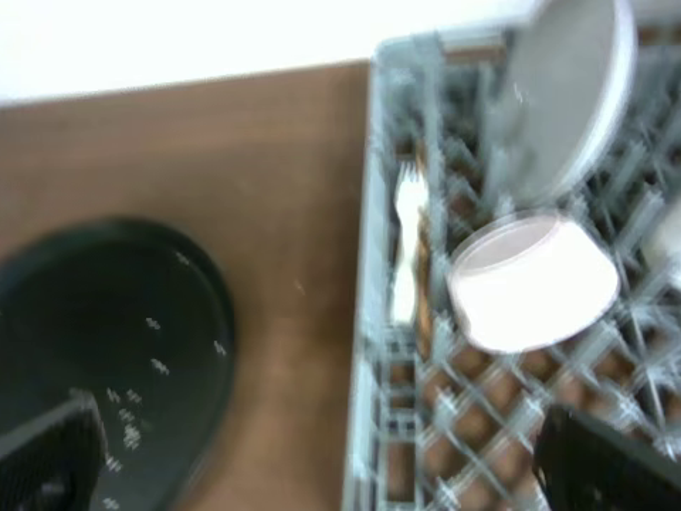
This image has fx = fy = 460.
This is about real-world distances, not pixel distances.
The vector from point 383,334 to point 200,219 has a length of 26.6 cm.
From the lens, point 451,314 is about 39.7 cm away.
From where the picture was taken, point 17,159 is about 64.0 cm away.
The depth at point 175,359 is 43.5 cm.
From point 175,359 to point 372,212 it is 23.7 cm.
